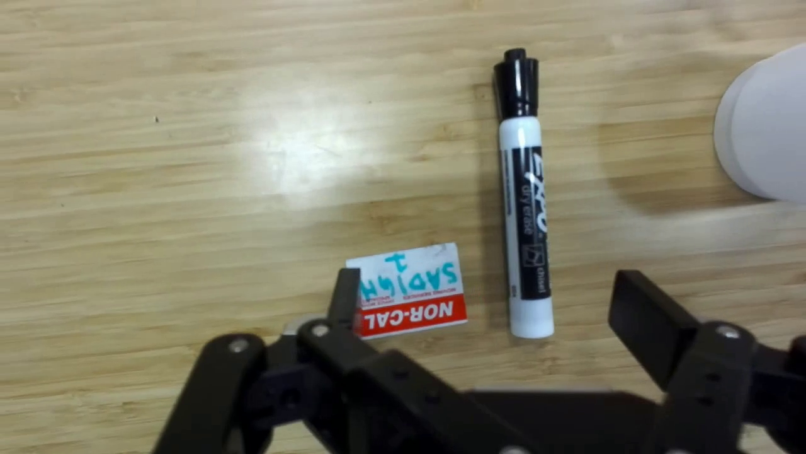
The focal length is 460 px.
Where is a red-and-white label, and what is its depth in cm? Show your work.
Position in the image: (412, 292)
Endpoints: (400, 251), (413, 331)
Apparent size = √((413 - 400)² + (331 - 251)²) = 81 px
Physical size ≈ 3.7 cm
Depth = focal length · physical size / apparent size = 460 · 3.7 / 81 = 21.0 cm
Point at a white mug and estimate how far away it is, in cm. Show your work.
Position in the image: (770, 127)
Endpoints: (759, 61), (759, 197)
Apparent size = 197 - 61 = 136 px
Physical size ≈ 5.7 cm
Depth = focal length · physical size / apparent size = 460 · 5.7 / 136 = 19.3 cm
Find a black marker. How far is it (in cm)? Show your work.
Position in the image: (526, 202)
Endpoints: (514, 48), (531, 338)
Apparent size = √((531 - 514)² + (338 - 48)²) = 290 px
Physical size ≈ 12.0 cm
Depth = focal length · physical size / apparent size = 460 · 12.0 / 290 = 19.0 cm
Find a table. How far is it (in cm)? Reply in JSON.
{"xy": [158, 208], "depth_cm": 19.7}
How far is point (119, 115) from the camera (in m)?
0.191
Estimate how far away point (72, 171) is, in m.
0.193
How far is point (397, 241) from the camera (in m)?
0.204
